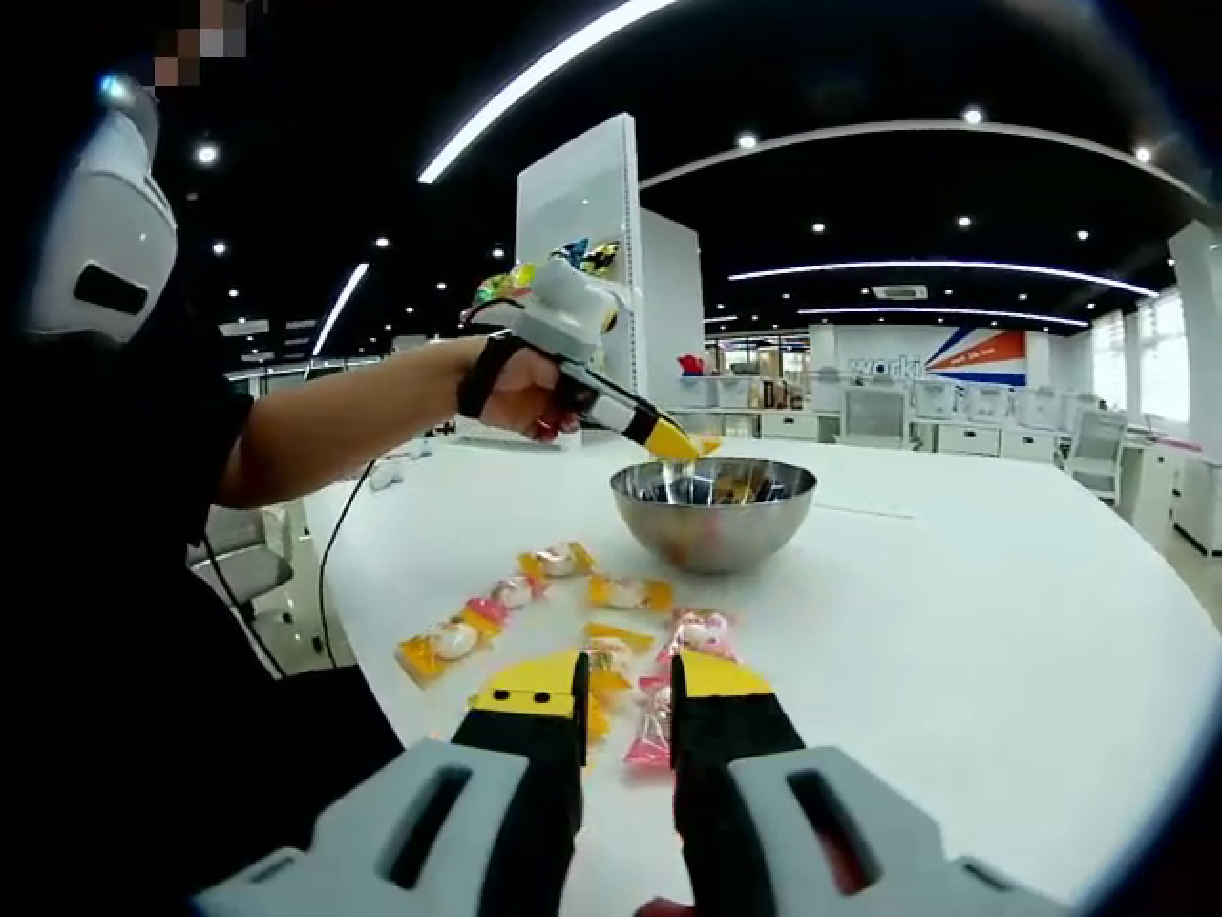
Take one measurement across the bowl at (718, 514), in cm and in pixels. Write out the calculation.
Physical size ≈ 15.8 cm
Opposite edges: (621, 514), (806, 514)
Apparent size = 806 - 621 = 185 px
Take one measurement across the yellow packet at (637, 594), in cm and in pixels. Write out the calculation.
Physical size ≈ 7.1 cm
Opposite edges: (588, 590), (672, 597)
Apparent size = √((672 - 588)² + (597 - 590)²) = 84 px
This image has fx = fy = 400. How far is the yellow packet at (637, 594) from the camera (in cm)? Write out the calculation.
Distance from the camera = focal length × physical size / apparent size = 400 × 7.1 / 84 = 33.8 cm
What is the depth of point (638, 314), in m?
1.35
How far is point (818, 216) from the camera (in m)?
3.47
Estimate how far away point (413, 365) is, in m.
0.30
